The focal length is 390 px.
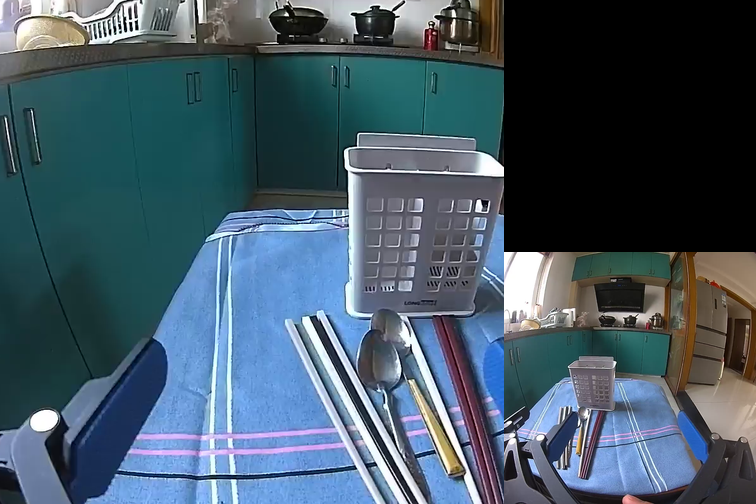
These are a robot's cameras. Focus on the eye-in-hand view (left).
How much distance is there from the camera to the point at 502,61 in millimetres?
1437

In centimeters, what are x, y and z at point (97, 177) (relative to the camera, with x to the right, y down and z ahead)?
(-34.6, -15.6, 80.0)

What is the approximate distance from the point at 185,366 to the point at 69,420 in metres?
0.273

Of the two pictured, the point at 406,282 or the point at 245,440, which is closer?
the point at 245,440

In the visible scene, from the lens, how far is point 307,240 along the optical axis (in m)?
0.523

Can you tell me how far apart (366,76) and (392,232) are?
1.637m

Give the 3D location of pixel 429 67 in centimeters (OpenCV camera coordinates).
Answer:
(82.1, -88.7, 156.5)

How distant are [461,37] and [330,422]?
2.264m

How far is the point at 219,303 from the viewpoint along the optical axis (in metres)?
0.420

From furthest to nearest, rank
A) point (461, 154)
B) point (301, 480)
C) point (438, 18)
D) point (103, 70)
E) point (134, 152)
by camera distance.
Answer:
1. point (438, 18)
2. point (134, 152)
3. point (103, 70)
4. point (461, 154)
5. point (301, 480)

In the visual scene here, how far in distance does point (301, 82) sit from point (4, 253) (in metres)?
1.612

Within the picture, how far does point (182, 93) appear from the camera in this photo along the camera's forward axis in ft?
3.685

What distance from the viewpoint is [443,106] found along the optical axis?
5.368 ft

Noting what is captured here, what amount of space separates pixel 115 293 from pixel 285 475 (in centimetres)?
75.9

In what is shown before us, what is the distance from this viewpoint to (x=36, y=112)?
23.19 inches

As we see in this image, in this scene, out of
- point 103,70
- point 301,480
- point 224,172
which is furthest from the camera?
point 224,172

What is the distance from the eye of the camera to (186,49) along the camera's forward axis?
42.89 inches

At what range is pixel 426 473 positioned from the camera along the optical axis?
0.706 ft

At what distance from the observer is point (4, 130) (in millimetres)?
525

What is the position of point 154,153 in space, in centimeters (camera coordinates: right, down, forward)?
(-27.3, -26.5, 103.0)

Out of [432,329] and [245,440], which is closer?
[245,440]

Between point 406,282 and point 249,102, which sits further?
point 249,102

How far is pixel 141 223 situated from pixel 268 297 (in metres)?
0.665
